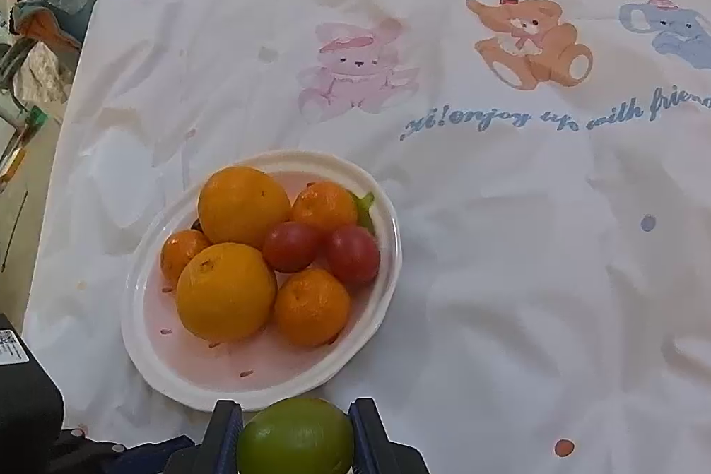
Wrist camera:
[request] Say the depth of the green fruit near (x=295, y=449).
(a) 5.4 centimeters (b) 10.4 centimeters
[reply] (b)
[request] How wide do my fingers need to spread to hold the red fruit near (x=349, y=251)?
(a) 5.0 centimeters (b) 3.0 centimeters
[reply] (b)
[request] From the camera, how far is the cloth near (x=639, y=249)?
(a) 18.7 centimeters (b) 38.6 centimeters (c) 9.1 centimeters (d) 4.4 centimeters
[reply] (a)
